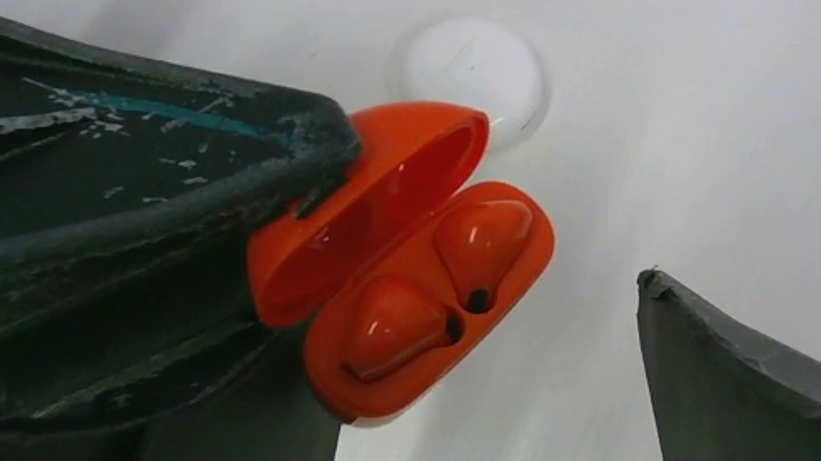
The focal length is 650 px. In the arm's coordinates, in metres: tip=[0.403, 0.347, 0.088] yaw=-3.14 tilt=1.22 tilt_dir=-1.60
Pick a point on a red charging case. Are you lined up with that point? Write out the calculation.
Red charging case: pixel (402, 269)
Going straight down, the gripper lands at: (497, 282)
Gap right in the picture ≈ -0.017 m
Gap up in the picture ≈ -0.009 m
Picture right, in the arm's axes = (cos(yaw), sin(yaw)) = (cos(-3.14), sin(-3.14)) = (-1.000, -0.002)
Picture up, in the arm's axes = (-sin(yaw), cos(yaw)) = (0.002, -1.000)
Move = gap right · picture right + gap up · picture up = -0.017 · (-1.000, -0.002) + (-0.009) · (0.002, -1.000) = (0.017, 0.009) m
Goal = tip + move = (0.403, 0.347) + (0.017, 0.009) = (0.420, 0.356) m
Length of the move = √(0.017² + 0.009²) = 0.019 m
Lined up (within 0.02 m)? 0.019 < 0.02, so yes
